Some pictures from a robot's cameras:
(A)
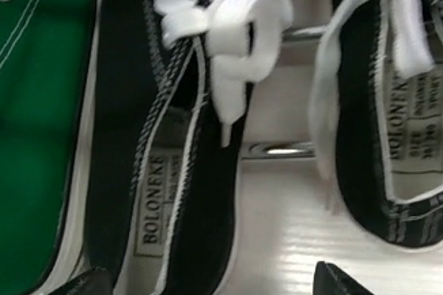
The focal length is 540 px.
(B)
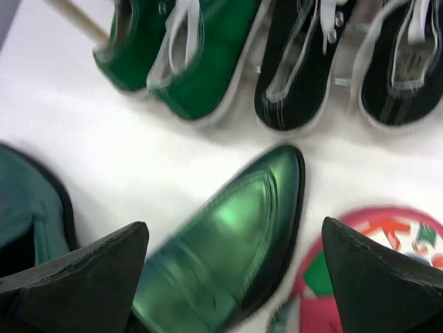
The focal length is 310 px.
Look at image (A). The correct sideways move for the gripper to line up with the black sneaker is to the right.
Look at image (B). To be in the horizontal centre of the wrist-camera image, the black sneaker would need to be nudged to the left.
